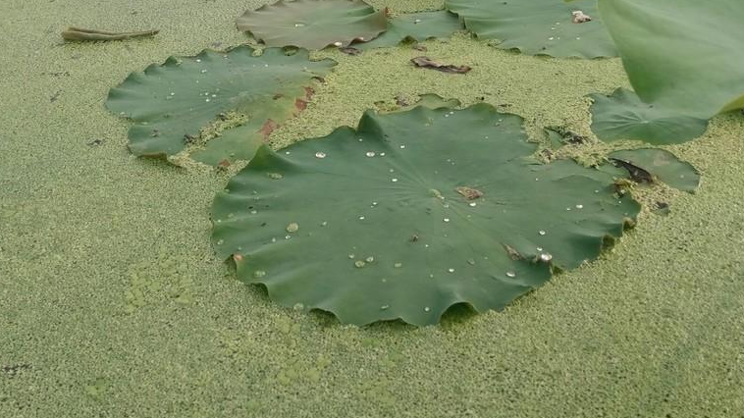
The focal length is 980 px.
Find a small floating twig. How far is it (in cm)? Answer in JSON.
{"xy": [104, 34], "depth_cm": 194.5}
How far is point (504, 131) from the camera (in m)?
1.532
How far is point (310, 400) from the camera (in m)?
1.150
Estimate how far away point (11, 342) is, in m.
1.232
